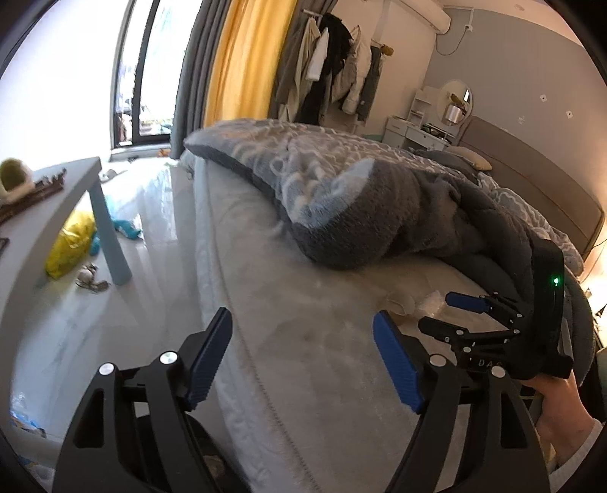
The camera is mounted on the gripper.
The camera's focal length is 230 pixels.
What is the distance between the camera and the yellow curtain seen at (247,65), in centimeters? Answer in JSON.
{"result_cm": 118.7}
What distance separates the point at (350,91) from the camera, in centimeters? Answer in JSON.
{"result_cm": 156.4}
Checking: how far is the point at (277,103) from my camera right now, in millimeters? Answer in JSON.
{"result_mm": 1449}
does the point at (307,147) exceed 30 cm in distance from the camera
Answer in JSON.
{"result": true}
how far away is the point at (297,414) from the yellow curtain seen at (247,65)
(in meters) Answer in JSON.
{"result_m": 1.789}
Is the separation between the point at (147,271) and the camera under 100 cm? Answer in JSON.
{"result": true}
